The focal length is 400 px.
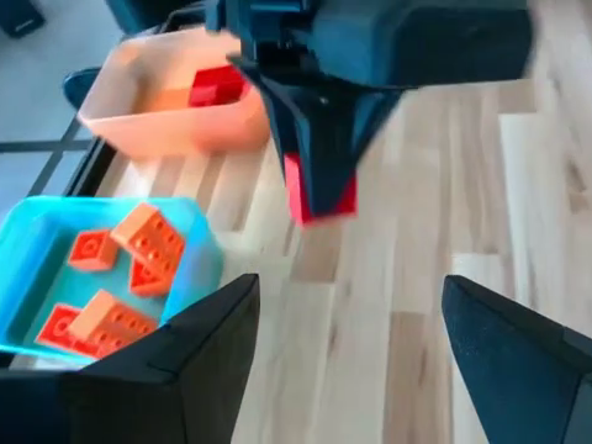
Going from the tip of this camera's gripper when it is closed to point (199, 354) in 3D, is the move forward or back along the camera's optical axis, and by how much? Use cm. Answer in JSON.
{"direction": "back", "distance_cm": 4.3}

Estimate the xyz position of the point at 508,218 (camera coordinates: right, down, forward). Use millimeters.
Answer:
(167, -2, 303)

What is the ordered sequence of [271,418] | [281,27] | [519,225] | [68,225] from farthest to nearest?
[68,225], [519,225], [271,418], [281,27]

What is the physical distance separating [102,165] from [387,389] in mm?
378

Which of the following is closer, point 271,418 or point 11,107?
point 271,418

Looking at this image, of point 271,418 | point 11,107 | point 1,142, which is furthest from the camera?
point 11,107

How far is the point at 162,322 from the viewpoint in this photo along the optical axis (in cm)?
26.3

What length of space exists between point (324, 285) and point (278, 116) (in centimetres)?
16.7

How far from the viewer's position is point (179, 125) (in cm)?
38.9

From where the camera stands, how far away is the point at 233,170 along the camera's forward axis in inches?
16.10

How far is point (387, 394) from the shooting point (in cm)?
26.3

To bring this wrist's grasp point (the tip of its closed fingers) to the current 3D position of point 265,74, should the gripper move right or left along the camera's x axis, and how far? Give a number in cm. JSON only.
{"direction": "left", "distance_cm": 3.0}

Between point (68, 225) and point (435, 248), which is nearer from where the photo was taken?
point (435, 248)

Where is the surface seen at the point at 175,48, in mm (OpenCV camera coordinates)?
(-136, -197, 465)

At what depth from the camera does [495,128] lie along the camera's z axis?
0.35 meters

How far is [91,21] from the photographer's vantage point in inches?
108.74

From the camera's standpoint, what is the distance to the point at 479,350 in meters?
0.09

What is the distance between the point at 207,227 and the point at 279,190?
3.52 inches

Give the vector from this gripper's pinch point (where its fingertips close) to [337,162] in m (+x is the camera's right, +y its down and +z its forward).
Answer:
(0.001, -0.046, 0.062)

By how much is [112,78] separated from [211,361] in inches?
18.36

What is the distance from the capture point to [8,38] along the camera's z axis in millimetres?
2926

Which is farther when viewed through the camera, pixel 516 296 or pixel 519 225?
pixel 519 225

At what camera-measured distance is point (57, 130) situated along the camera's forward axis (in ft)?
7.19

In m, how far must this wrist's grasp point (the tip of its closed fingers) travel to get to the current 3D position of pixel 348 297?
0.20

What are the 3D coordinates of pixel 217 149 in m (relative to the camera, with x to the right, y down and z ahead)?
(-0.081, -0.075, 0.425)

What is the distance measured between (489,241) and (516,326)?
250mm

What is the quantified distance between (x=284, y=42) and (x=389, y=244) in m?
0.19
